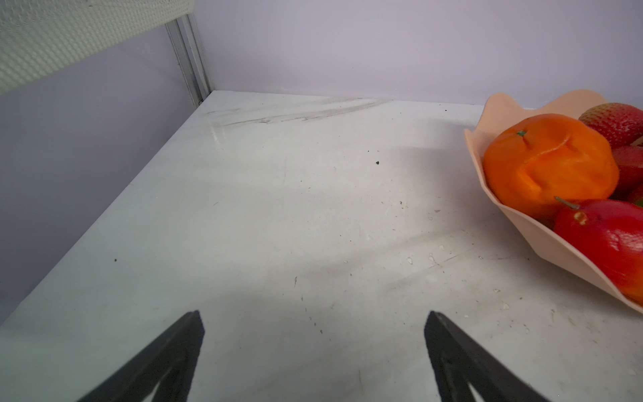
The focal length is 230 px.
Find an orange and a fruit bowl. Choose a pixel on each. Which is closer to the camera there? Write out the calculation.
Orange: at (548, 158), depth: about 15.6 cm
Fruit bowl: at (503, 112), depth: about 23.7 cm
Depths: 15.6 < 23.7
Answer: orange
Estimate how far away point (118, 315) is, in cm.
16.2
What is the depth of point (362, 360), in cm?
14.5
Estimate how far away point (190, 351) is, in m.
0.09
